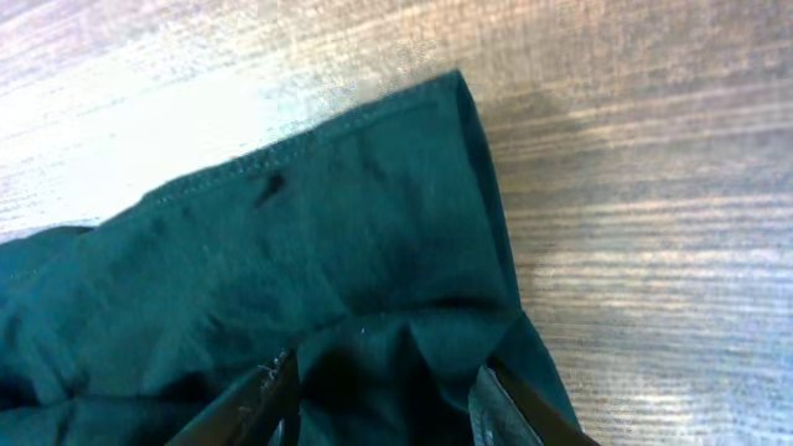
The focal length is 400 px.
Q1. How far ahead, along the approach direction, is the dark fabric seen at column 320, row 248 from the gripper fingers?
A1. 4.1 centimetres

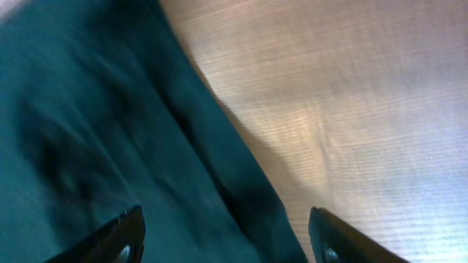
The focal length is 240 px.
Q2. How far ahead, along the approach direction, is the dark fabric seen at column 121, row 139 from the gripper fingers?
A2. 7.8 centimetres

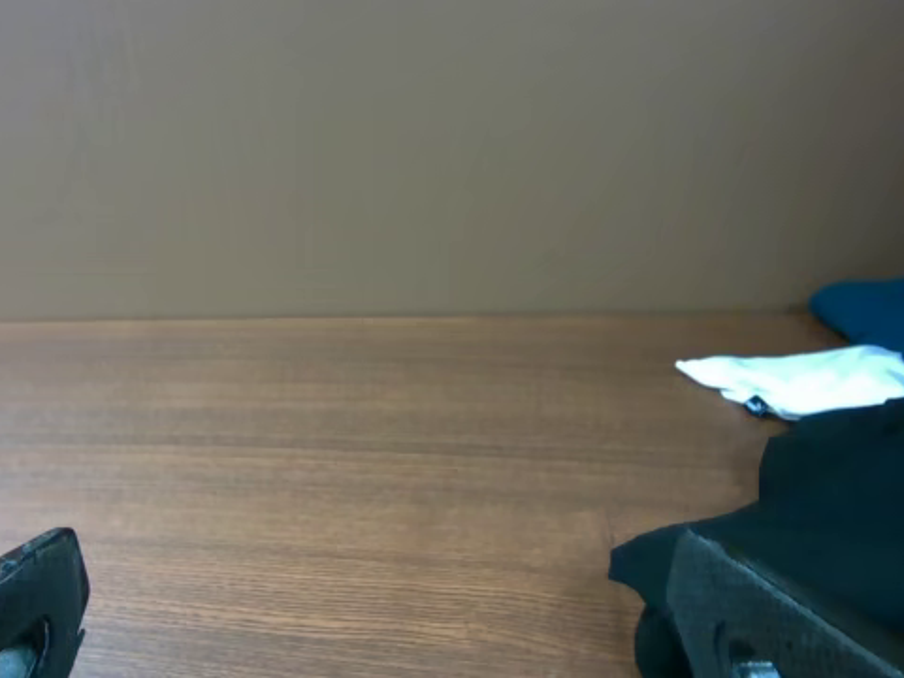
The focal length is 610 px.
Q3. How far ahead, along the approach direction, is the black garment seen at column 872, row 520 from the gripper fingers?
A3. 15.4 centimetres

